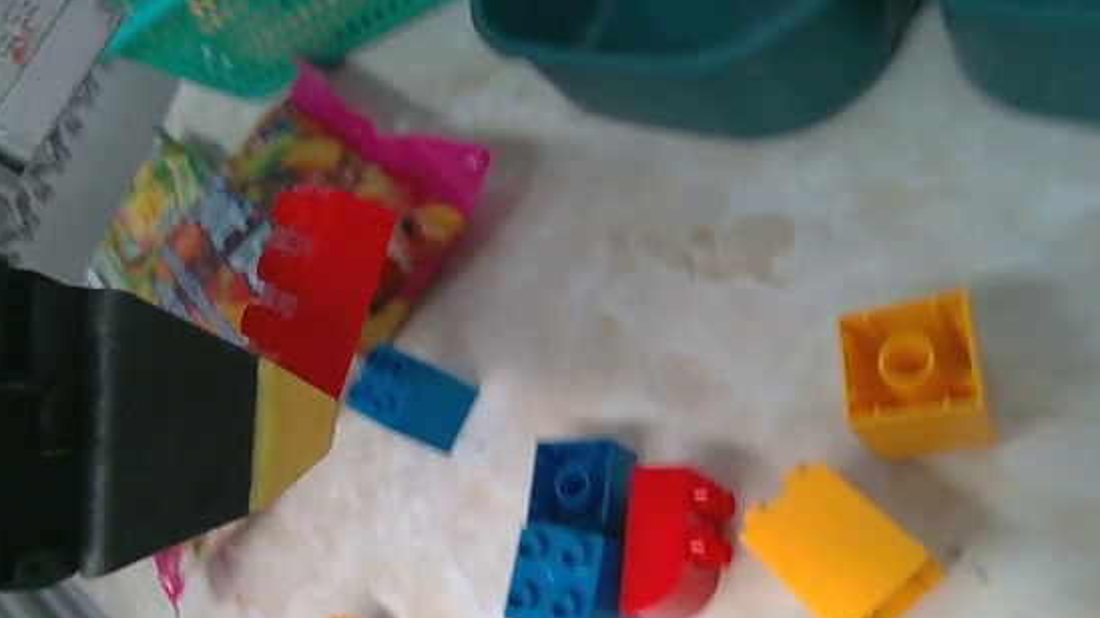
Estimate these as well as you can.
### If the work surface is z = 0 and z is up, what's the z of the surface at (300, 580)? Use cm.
0.0 cm

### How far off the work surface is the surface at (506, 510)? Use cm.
0.0 cm

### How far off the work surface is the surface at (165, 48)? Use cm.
7.8 cm

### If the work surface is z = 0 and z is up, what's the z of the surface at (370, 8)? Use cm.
2.5 cm

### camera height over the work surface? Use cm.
25.4 cm

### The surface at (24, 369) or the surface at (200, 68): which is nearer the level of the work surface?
the surface at (200, 68)

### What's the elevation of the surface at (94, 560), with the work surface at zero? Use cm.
17.4 cm

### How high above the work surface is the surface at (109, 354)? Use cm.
18.5 cm

